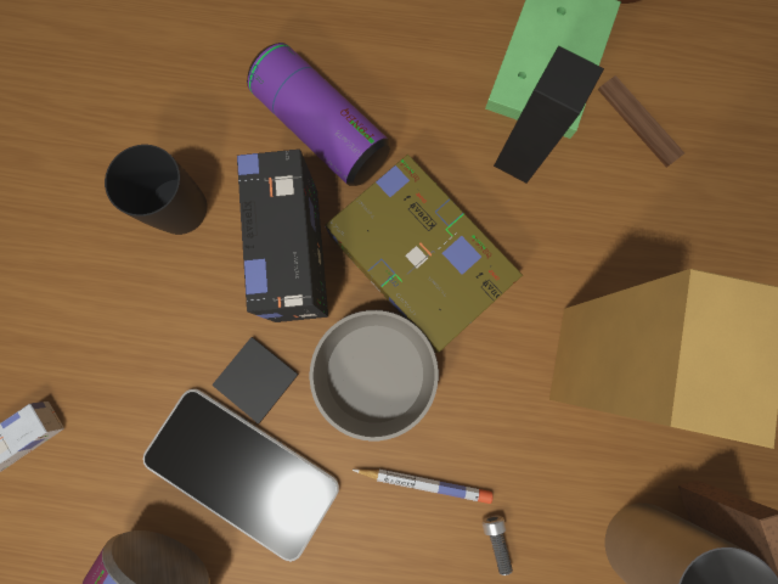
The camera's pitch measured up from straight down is 8 deg.
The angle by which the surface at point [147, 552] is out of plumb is 0 deg.
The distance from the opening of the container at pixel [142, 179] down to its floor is 6.4cm.
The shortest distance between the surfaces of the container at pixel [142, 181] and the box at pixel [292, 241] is 5.1cm.
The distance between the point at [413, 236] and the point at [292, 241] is 10.7cm.
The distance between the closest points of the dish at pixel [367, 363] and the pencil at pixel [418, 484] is 3.3cm.
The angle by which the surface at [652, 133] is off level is 0 deg.
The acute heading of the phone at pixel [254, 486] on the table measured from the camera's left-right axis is 32 deg.
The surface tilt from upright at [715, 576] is 0 deg.
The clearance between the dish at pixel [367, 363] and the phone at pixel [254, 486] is 4.4cm.
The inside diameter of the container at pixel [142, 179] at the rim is 5.6cm.
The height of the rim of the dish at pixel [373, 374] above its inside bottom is 3.9cm.
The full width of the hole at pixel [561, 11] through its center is 0.9cm.
